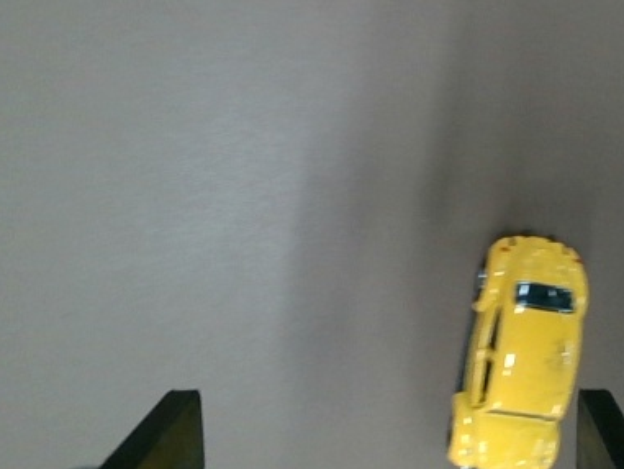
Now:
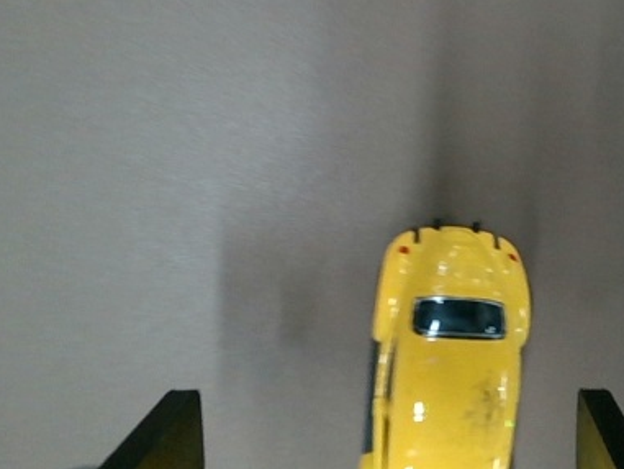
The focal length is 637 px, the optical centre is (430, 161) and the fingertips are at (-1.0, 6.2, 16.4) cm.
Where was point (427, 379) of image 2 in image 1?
[519, 335]
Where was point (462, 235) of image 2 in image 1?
[542, 242]
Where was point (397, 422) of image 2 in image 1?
[497, 363]
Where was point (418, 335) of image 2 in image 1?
[514, 305]
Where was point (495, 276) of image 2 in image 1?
[565, 271]
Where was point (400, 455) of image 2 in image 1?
[496, 386]
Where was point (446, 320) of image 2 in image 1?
[532, 297]
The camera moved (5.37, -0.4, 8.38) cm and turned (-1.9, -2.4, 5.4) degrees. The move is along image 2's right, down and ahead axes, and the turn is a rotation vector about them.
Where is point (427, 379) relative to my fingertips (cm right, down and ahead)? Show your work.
Same point in image 1: (519, 335)
Lens distortion: small
Corrected for the turn = (519, 335) rotated by (1.9, 2.4, -5.4) degrees = (561, 303)
Disparity in x = 561 - 427 = 134 px
Pixels from centre = 561 - 430 = 131 px
Depth = (focal length · move right - pixels from centre · move ahead) / disparity = (637 · 5.37 - 131 · 8.38) / 134 = (3420.69 - 1097.78) / 134 = 2322.91 / 134 = 17.3 cm
Right of the camera = (x - centre x) · depth / focal length = (427 - 430) · 17.3 / 637 = -0.1 cm
Down from the camera = (y - centre y) · depth / focal length = (379 - 161) · 17.3 / 637 = 5.9 cm
From the fingertips = (right, down, depth) - fingertips = (-0.1, 5.9, 17.3) - (-1.0, 6.2, 16.4) = (0.9, -0.3, 0.9) cm
If I closed now, would that point be between the fingertips? maybe
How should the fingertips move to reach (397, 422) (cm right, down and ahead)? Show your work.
Same point in image 1: (497, 363)
Lens distortion: small
Corrected for the turn = (497, 363) rotated by (1.9, 2.4, -5.4) degrees = (541, 333)
Disparity in x = 541 - 397 = 144 px
Pixels from centre = 541 - 430 = 111 px
Depth = (focal length · move right - pixels from centre · move ahead) / disparity = (637 · 5.37 - 111 · 8.38) / 144 = (3420.69 - 930.18) / 144 = 2490.51 / 144 = 17.3 cm
Right of the camera = (x - centre x) · depth / focal length = (397 - 430) · 17.3 / 637 = -0.9 cm
Down from the camera = (y - centre y) · depth / focal length = (422 - 161) · 17.3 / 637 = 7.1 cm
From the fingertips = (right, down, depth) - fingertips = (-0.9, 7.1, 17.3) - (-1.0, 6.2, 16.4) = (0.1, 0.9, 0.9) cm
If I closed now, would that point be between the fingertips? maybe
